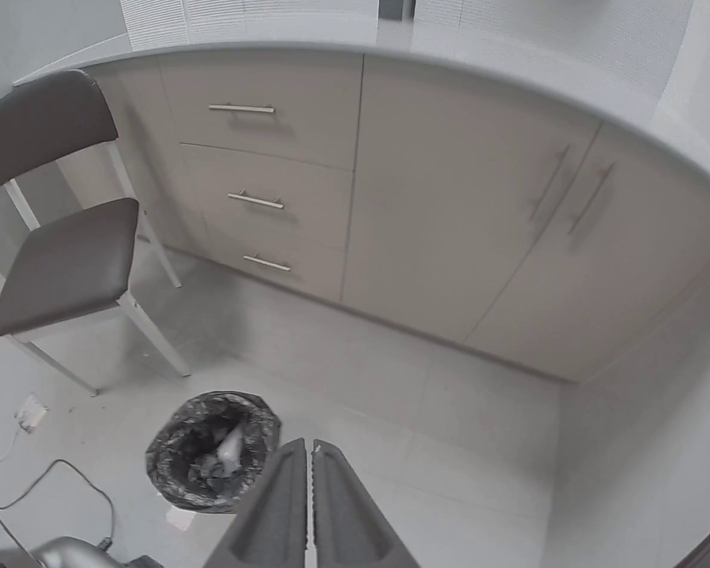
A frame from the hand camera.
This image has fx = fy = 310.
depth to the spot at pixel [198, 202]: 79 cm
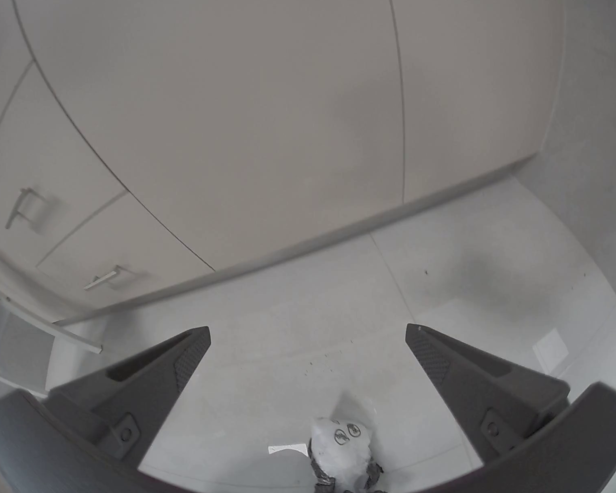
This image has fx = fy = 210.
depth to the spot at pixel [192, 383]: 39 cm
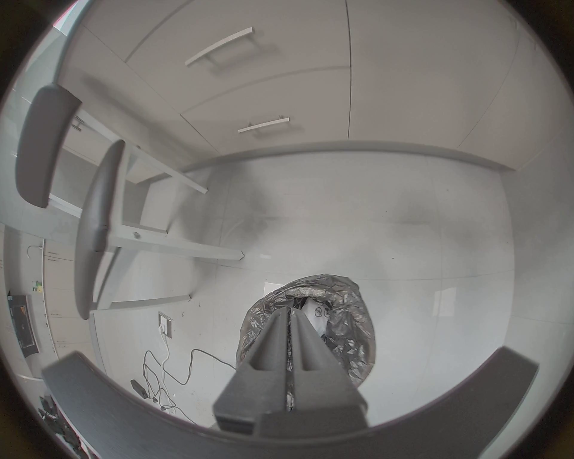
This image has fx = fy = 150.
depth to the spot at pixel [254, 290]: 51 cm
